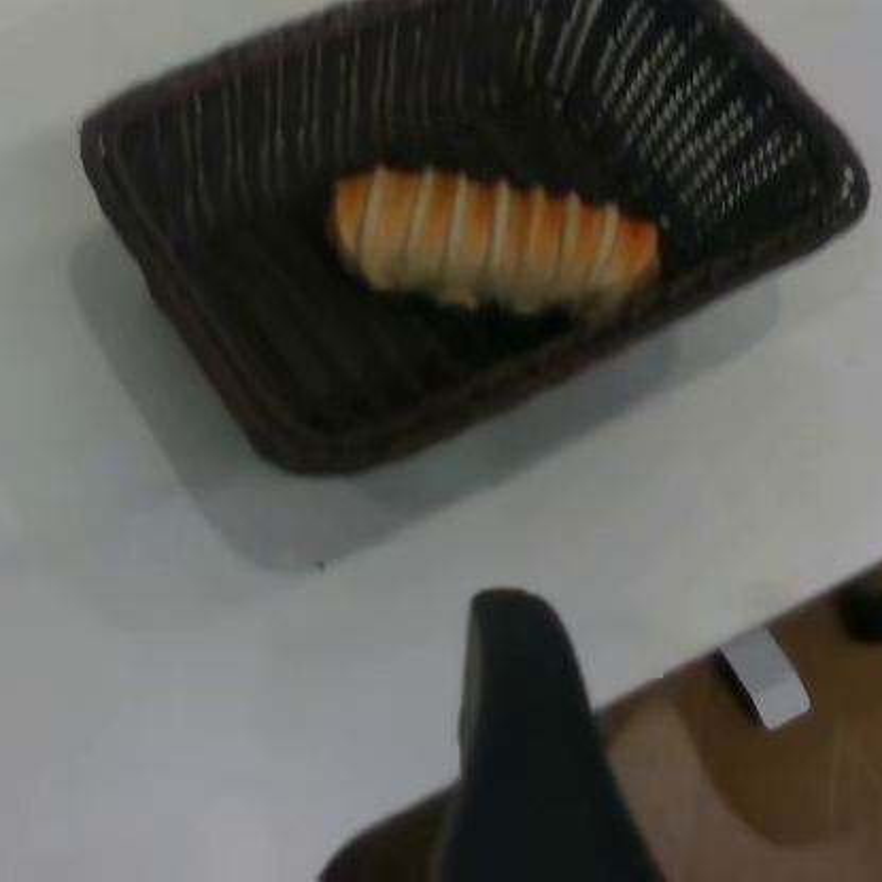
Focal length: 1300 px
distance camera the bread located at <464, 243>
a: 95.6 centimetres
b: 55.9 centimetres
b
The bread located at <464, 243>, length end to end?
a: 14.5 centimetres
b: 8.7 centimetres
a
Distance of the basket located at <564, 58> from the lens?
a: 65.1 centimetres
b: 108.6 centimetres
a
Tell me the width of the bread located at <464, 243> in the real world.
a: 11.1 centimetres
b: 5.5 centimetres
b
